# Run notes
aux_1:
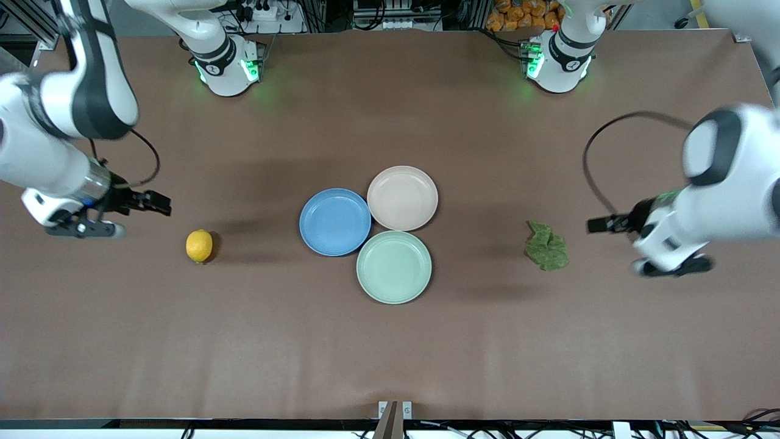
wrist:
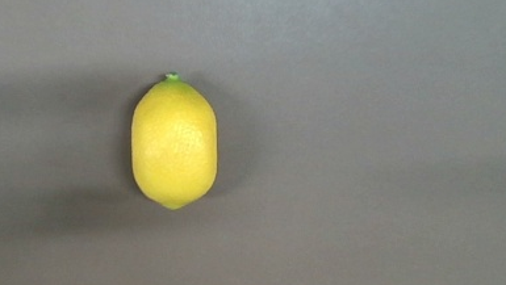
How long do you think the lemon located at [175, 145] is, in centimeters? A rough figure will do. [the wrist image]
That's around 9 cm.
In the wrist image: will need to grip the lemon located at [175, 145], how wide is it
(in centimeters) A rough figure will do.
Probably around 6 cm.
